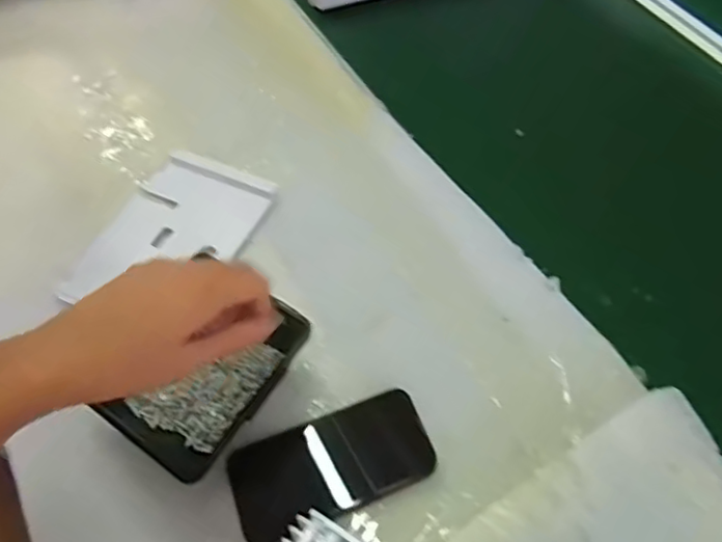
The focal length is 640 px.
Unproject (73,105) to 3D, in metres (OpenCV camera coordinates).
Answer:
(-0.324, -0.188, 0.721)

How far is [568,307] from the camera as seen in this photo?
563 mm

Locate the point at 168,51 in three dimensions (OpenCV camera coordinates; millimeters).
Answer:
(-233, -268, 767)

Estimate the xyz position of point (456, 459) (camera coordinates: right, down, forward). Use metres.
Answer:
(0.079, 0.152, 0.523)

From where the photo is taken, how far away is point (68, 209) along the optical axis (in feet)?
2.122

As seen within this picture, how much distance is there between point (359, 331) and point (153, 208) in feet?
0.809

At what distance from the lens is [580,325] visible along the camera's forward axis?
554mm

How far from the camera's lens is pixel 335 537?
34.2 cm

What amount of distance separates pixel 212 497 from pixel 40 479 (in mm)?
122

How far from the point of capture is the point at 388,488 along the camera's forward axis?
0.494 m

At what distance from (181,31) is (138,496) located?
551 millimetres

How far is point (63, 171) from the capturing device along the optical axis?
673 mm

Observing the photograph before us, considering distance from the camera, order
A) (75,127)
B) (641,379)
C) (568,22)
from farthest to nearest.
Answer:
(568,22) > (75,127) > (641,379)

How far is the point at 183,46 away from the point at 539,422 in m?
0.593

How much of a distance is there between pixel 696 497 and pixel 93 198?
60.3 cm

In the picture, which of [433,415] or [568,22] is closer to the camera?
[433,415]

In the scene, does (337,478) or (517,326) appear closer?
(337,478)

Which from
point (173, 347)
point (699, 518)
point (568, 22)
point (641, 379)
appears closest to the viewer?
point (173, 347)

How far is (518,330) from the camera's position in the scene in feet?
1.855

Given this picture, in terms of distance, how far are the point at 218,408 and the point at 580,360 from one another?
0.304 metres

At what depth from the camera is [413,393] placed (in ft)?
1.831

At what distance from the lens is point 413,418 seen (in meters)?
0.507

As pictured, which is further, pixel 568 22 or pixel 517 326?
pixel 568 22
